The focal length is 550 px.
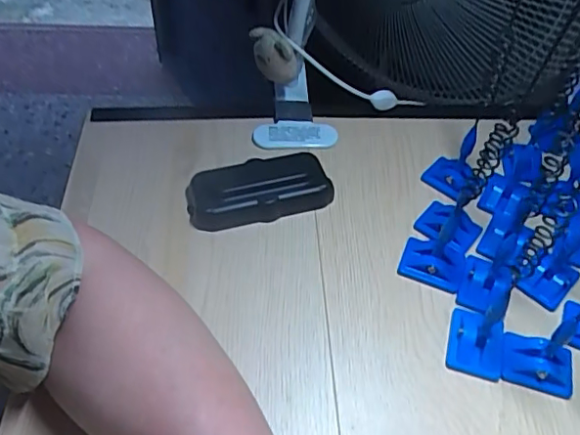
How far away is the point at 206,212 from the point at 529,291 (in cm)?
24.0

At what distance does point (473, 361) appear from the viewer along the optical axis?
0.355m

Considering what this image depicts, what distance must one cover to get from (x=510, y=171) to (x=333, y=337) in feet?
0.723

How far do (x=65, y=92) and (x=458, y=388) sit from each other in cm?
136.5

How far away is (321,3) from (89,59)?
1069 mm

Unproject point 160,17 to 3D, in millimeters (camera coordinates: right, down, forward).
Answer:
(-310, -483, 1341)

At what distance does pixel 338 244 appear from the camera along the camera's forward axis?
41.8 centimetres

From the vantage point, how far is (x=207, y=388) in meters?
0.275

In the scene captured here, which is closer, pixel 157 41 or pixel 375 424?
pixel 375 424

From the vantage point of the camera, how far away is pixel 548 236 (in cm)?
41.3

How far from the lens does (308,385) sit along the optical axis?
1.136 feet

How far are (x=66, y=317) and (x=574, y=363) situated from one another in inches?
12.52

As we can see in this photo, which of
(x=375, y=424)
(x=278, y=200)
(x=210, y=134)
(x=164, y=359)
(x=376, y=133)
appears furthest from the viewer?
(x=376, y=133)

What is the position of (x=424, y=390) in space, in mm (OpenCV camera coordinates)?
(86, 110, 348)

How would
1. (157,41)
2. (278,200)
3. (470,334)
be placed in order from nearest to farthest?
(470,334) < (278,200) < (157,41)

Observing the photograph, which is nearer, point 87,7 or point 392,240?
point 392,240

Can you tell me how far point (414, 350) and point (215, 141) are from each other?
230mm

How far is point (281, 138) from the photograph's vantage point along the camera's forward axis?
475 mm

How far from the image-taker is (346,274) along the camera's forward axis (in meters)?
0.401

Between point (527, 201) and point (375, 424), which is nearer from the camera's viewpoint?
point (375, 424)

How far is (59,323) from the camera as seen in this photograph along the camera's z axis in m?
0.288

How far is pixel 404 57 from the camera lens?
2.298 ft

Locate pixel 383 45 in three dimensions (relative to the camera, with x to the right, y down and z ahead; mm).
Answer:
(114, -208, 667)
